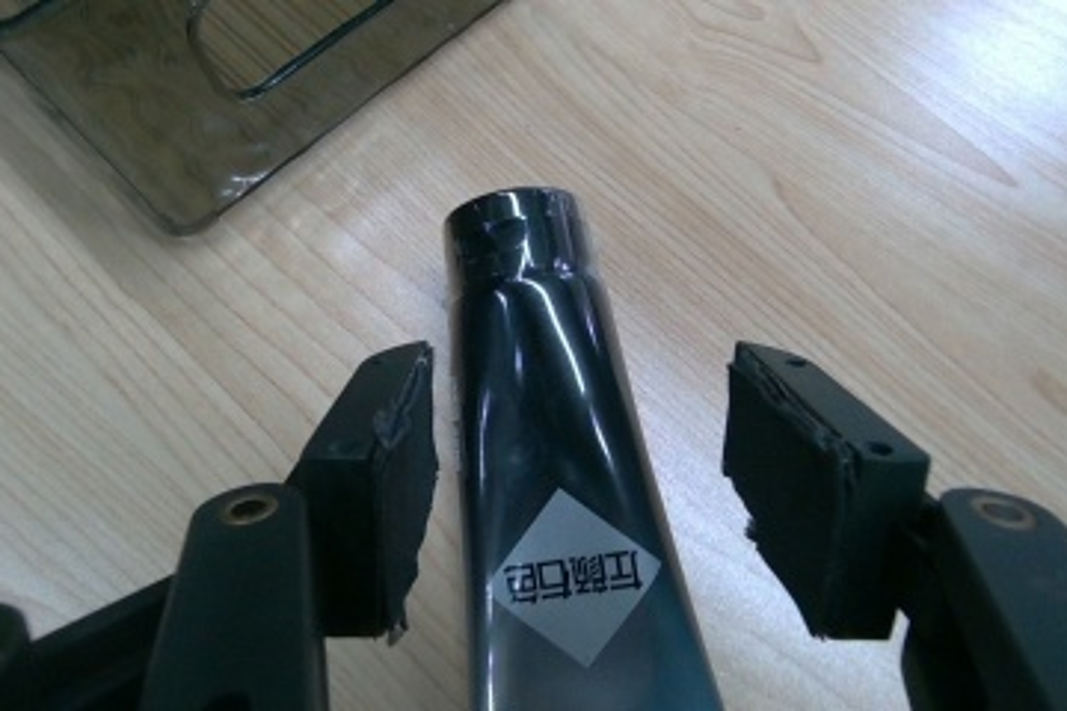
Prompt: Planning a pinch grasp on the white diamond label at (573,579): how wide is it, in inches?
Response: It's about 1.1 in across.

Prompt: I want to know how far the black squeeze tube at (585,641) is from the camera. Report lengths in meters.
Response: Looks like 0.142 m.

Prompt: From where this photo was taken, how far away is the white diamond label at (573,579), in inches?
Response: The white diamond label at (573,579) sits about 5.6 in away.

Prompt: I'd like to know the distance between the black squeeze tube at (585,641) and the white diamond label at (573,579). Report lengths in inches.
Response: Best guess: 0.5 in.

